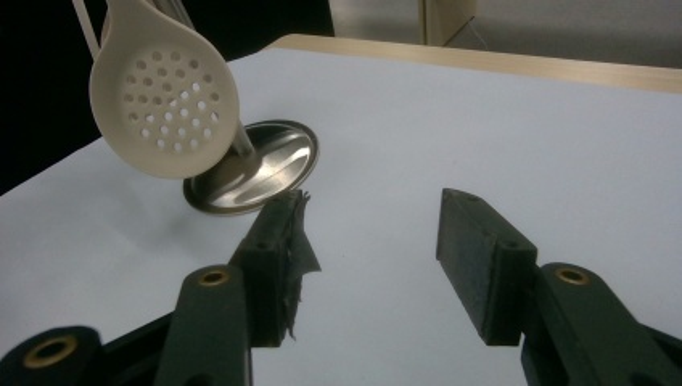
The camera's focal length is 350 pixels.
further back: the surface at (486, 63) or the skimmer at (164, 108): the surface at (486, 63)
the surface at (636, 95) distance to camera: 0.32 m
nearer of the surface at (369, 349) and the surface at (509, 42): the surface at (369, 349)
